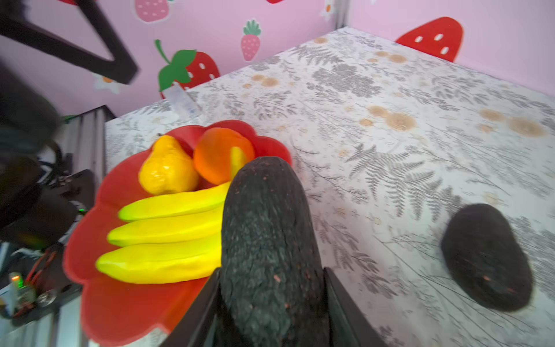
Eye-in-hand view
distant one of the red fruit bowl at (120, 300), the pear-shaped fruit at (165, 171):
the pear-shaped fruit
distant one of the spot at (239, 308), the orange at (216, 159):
the orange at (216, 159)
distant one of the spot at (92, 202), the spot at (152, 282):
the spot at (92, 202)
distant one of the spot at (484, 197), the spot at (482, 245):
the spot at (484, 197)
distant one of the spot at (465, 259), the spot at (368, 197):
the spot at (368, 197)
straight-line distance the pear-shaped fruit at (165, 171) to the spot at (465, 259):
313 millimetres
